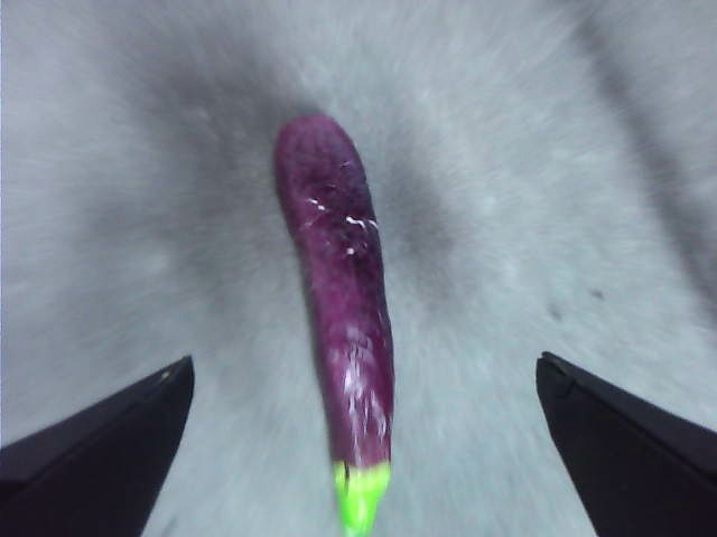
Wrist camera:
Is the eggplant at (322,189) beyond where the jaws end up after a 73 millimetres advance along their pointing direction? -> yes
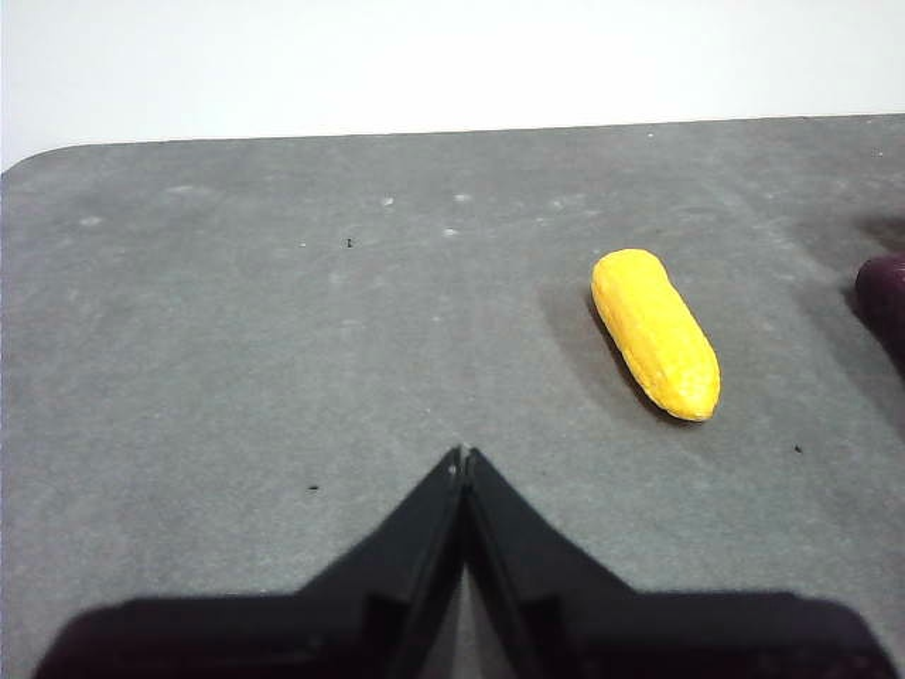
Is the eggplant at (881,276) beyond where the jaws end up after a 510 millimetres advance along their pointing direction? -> no
